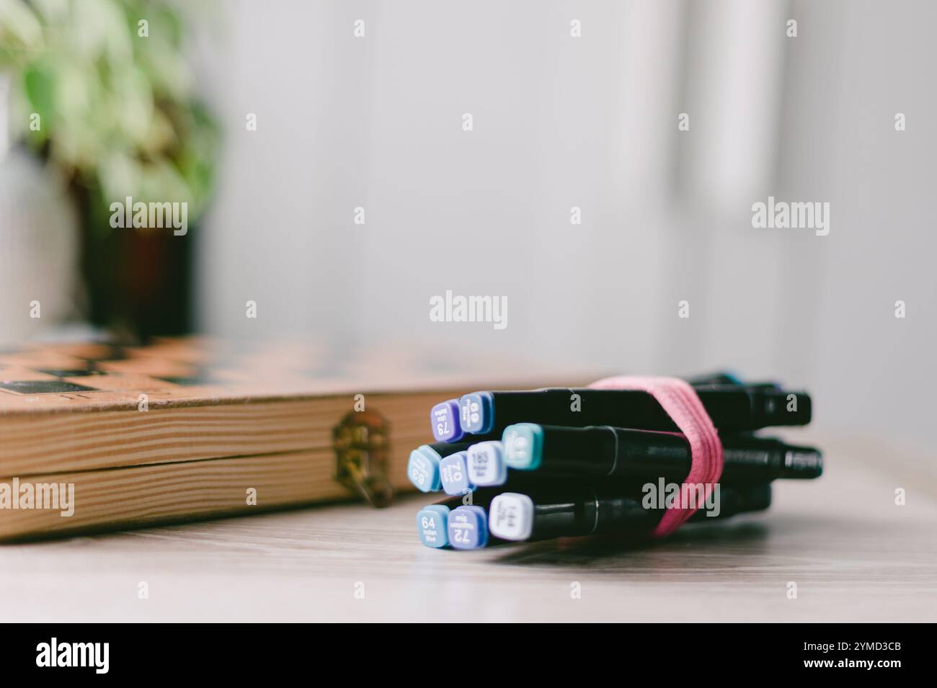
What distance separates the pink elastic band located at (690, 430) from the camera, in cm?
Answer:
46.2 cm
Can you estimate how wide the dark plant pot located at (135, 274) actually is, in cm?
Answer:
10.7 cm
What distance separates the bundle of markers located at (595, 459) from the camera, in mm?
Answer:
436 mm
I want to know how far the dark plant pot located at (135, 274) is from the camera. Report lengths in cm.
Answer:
80.1 cm
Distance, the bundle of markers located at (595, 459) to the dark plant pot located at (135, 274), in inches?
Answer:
17.4 in
